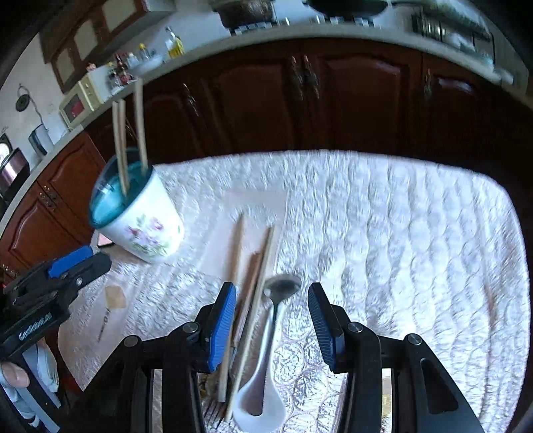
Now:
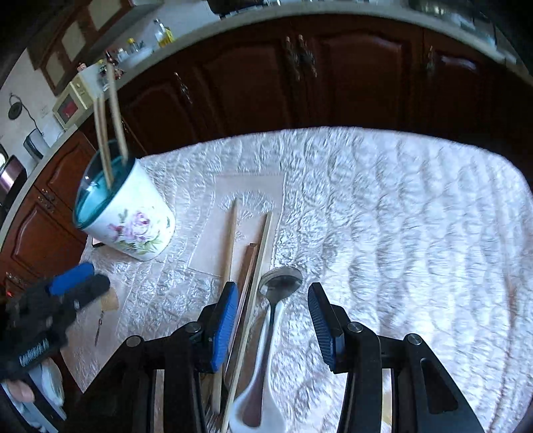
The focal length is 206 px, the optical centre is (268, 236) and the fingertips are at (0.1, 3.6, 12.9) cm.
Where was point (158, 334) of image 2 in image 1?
[165, 332]
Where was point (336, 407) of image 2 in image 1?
[331, 396]
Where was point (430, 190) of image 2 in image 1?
[415, 209]
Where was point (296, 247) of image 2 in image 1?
[296, 257]
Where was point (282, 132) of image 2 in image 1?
[287, 153]
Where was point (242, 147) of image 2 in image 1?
[250, 165]
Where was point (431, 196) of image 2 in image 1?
[416, 214]
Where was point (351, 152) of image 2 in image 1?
[347, 175]
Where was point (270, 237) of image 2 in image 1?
[273, 247]
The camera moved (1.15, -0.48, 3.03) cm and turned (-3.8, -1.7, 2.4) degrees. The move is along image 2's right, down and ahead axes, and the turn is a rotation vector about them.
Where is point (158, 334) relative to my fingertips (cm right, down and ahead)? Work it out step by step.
Match in image 1: (165, 332)
Lens distortion: too large to triangulate
Depth by eye ≈ 19.1 cm
Right of the camera ≈ -12.6 cm
Down from the camera ≈ 11.1 cm
Offset = (right, down, depth) - fingertips = (-12.6, 11.1, 19.1) - (0.1, 3.6, 12.9) = (-12.7, 7.5, 6.2) cm
Is that point where the fingertips would close? no
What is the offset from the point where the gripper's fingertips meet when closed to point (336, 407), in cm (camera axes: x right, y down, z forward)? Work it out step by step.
Match in image 1: (331, 396)
Lens distortion: too large to triangulate
Depth by eye ≈ 11.7 cm
Right of the camera ≈ 5.6 cm
Down from the camera ≈ 13.9 cm
Offset = (right, down, depth) - fingertips = (5.6, 13.9, 11.7) - (0.1, 3.6, 12.9) = (5.5, 10.3, -1.2) cm
Is that point where the fingertips would close? no
